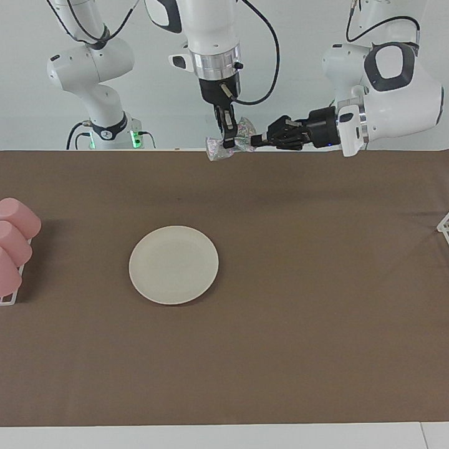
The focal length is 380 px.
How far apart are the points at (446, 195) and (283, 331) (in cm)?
67.3
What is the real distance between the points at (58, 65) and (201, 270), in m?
0.70
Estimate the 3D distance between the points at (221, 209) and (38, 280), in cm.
51.3
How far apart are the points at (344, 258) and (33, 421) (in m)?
0.81
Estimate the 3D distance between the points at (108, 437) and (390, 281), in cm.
74.1
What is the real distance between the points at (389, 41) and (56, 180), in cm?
95.8
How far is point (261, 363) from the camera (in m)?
0.86
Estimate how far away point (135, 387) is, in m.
0.82
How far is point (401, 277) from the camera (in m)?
0.99
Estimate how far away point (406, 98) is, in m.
0.66
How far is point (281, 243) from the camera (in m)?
1.04
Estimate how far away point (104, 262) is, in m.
1.00
